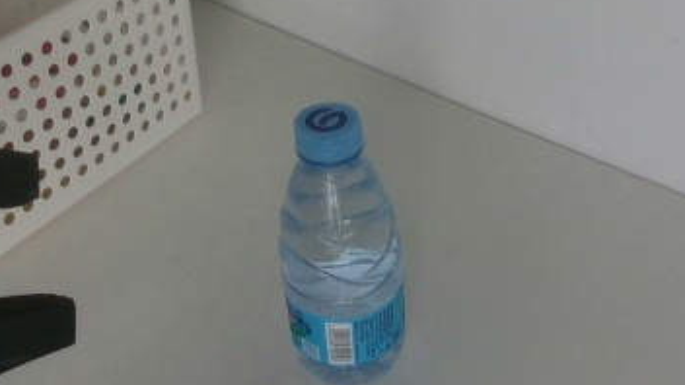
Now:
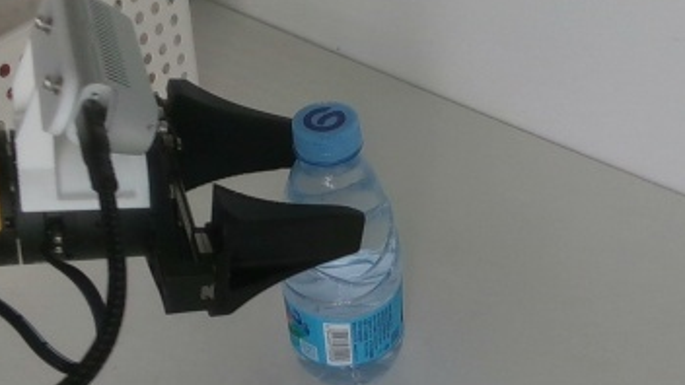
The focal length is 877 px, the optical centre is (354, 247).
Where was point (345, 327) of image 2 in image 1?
[346, 327]
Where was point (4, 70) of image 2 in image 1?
[6, 71]
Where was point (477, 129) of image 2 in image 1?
[478, 129]
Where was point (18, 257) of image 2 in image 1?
moved
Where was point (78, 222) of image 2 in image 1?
moved
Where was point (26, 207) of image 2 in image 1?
moved
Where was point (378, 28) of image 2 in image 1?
[379, 28]
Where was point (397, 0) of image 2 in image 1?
[398, 1]
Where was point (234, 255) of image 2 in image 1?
moved
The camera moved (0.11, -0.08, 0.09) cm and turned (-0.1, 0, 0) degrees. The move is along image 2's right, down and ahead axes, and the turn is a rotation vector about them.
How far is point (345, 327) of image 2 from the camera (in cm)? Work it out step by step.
Same point in image 1: (346, 327)
Lens distortion: small
With the camera's turn undone = (346, 327) rotated by (0.1, 0, 0) degrees = (346, 325)
Shift in y = 325 - 327 = -2 px, too small to triangulate
Depth by eye: about 45.1 cm
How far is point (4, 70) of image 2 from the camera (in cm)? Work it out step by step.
Same point in image 1: (6, 71)
Lens distortion: small
With the camera's turn undone = (6, 71) rotated by (0.1, 0, 0) degrees = (6, 69)
Shift in x = 6 - 4 = 2 px, too small to triangulate
Depth by eye: about 51.8 cm
